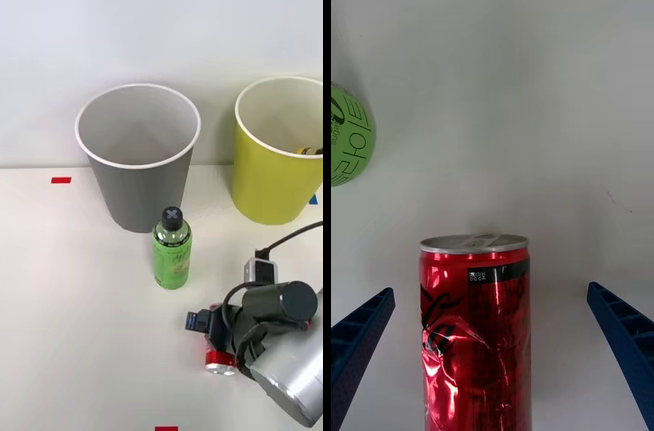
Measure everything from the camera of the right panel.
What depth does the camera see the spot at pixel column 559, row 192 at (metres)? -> Depth: 0.145 m.
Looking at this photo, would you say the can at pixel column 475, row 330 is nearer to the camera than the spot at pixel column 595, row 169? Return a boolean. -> True
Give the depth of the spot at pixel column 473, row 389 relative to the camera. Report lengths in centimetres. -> Approximately 10.5 cm.
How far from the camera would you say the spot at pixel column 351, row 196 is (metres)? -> Around 0.171 m.
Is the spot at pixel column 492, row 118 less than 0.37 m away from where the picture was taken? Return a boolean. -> True
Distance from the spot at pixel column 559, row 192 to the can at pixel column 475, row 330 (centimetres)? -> Just about 8.4 cm.
